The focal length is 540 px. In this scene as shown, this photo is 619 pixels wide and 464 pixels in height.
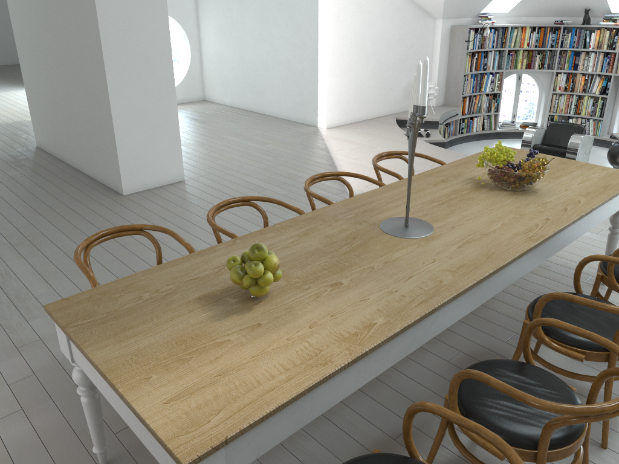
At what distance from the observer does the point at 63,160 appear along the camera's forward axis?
21.6ft

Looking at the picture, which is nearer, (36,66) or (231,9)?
(36,66)

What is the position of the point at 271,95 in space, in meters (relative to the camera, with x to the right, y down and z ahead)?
(-0.62, -1.99, 8.81)

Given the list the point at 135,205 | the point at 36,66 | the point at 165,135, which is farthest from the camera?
the point at 36,66

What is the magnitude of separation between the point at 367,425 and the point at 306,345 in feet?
3.18

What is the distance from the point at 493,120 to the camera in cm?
1007

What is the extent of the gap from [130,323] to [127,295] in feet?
0.68

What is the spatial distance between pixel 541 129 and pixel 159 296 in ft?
25.3

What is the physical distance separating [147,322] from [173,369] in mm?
297

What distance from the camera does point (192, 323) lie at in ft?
6.22

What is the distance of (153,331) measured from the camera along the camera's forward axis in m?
1.85

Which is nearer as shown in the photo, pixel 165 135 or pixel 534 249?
pixel 534 249

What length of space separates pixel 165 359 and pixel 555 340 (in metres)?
1.69

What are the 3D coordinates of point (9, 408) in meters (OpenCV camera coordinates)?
(-1.48, 0.95, 2.63)

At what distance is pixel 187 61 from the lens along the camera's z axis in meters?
10.0

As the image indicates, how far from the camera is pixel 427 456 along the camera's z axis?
7.70ft

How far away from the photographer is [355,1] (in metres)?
7.76

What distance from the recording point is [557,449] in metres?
1.81

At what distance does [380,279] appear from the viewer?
2.18 metres

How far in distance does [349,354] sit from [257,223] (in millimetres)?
3103

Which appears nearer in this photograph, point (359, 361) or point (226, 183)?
point (359, 361)

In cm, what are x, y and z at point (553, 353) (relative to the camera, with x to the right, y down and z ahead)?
(137, 77, 301)

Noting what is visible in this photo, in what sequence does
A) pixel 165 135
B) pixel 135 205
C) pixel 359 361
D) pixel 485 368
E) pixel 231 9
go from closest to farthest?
pixel 359 361
pixel 485 368
pixel 135 205
pixel 165 135
pixel 231 9
